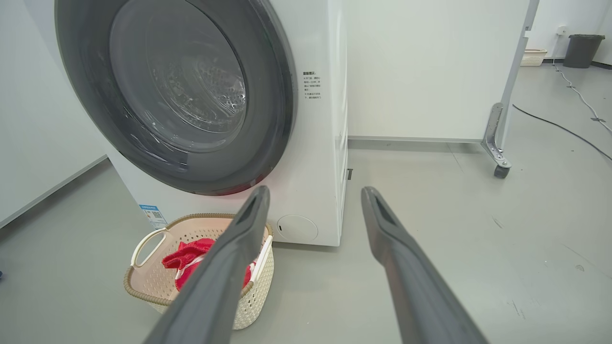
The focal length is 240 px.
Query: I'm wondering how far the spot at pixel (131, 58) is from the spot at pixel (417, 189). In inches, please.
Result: About 33.6 in.
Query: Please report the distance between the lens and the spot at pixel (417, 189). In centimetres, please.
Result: Roughly 80.3 cm.
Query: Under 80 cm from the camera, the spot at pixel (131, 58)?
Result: yep
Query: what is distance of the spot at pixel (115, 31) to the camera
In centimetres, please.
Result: Roughly 40.9 cm.
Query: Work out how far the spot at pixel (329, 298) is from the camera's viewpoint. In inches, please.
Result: That's 20.2 in.
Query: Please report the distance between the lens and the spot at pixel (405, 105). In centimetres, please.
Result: Approximately 90.0 cm.
